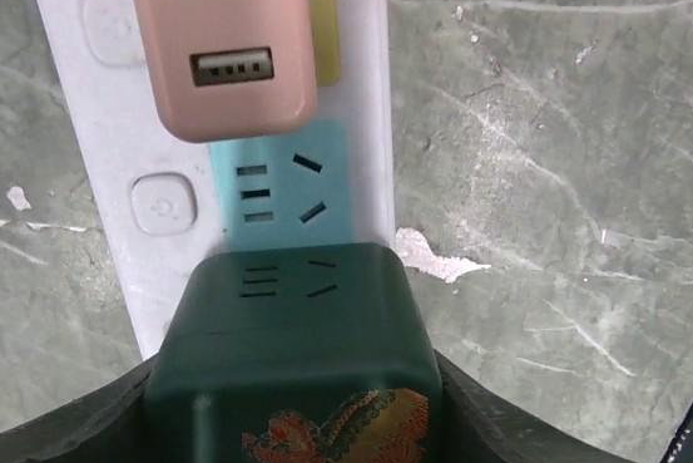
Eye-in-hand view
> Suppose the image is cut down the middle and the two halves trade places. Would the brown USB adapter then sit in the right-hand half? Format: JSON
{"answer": "yes"}
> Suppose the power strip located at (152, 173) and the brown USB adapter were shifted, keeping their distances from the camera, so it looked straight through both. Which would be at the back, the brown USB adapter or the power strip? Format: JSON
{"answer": "the power strip"}
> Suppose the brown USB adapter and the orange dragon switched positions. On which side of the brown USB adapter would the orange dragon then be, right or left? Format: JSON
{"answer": "left"}
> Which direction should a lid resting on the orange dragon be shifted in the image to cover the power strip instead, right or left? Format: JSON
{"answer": "left"}
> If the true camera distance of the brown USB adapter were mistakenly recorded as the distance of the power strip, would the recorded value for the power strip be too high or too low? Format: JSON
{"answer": "too low"}
